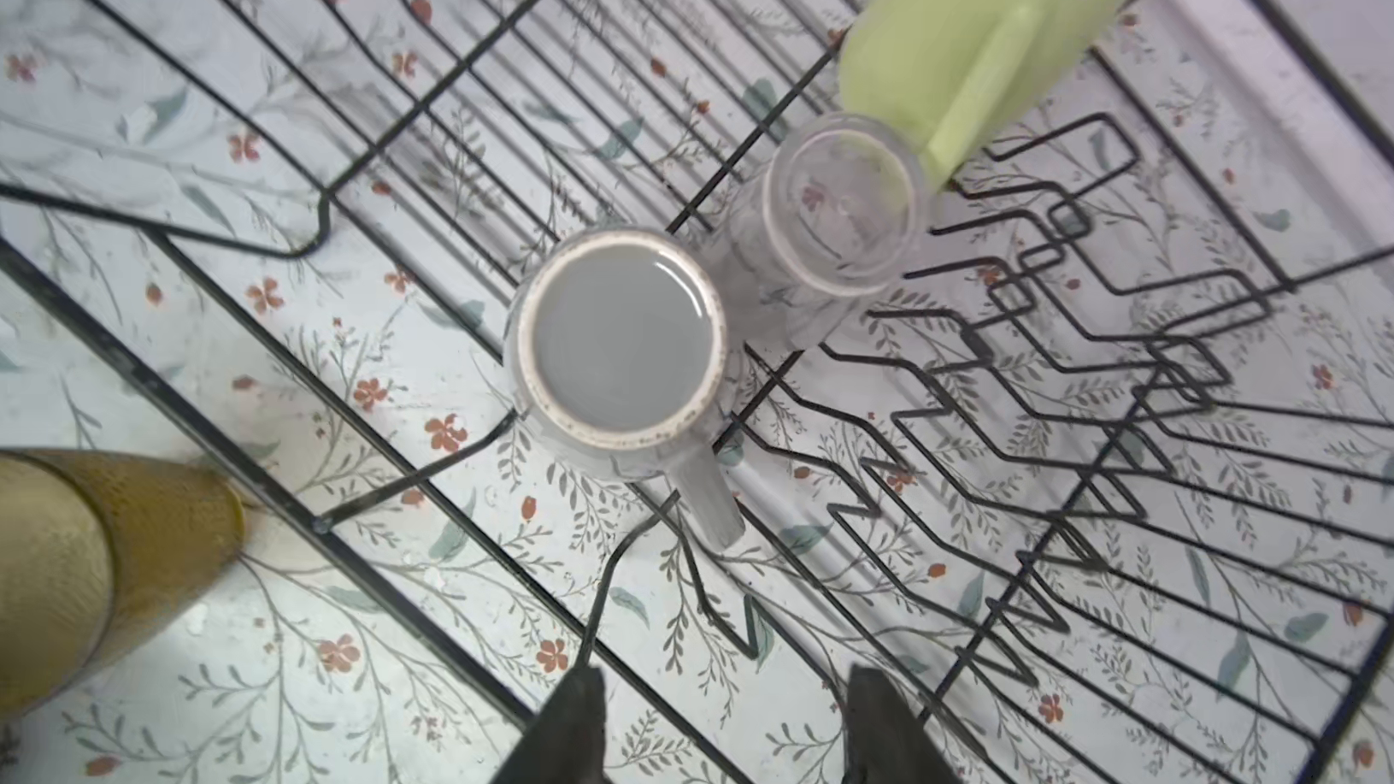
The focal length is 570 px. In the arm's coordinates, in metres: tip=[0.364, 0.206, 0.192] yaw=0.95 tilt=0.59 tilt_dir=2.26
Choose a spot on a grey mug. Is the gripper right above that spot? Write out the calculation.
Grey mug: pixel (626, 337)
Spot straight below the gripper: (662, 534)
Offset right in the picture ≈ -0.019 m
Offset up in the picture ≈ 0.066 m
Picture right, in the arm's axes = (cos(yaw), sin(yaw)) = (cos(0.95), sin(0.95)) = (0.582, 0.813)
Picture up, in the arm's axes = (-sin(yaw), cos(yaw)) = (-0.813, 0.582)
Move = offset right × picture right + offset up × picture up = -0.019 × (0.582, 0.813) + 0.066 × (-0.813, 0.582) = (-0.065, 0.023) m
Goal = tip + move = (0.364, 0.206) + (-0.065, 0.023) = (0.299, 0.229) m
Distance to move = √((-0.065)² + 0.023²) = 0.069 m
Lined up (within 0.02 m)? 0.069 ≥ 0.02, so no
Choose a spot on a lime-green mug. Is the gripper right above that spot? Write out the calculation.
Lime-green mug: pixel (976, 8)
Spot straight below the gripper: (662, 534)
Offset right in the picture ≈ 0.095 m
Offset up in the picture ≈ 0.178 m
Picture right, in the arm's axes = (cos(yaw), sin(yaw)) = (cos(0.95), sin(0.95)) = (0.582, 0.813)
Picture up, in the arm's axes = (-sin(yaw), cos(yaw)) = (-0.813, 0.582)
Move = offset right × picture right + offset up × picture up = 0.095 × (0.582, 0.813) + 0.178 × (-0.813, 0.582) = (-0.089, 0.181) m
Goal = tip + move = (0.364, 0.206) + (-0.089, 0.181) = (0.275, 0.387) m
Distance to move = √((-0.089)² + 0.181²) = 0.202 m
Lined up (within 0.02 m)? 0.202 ≥ 0.02, so no
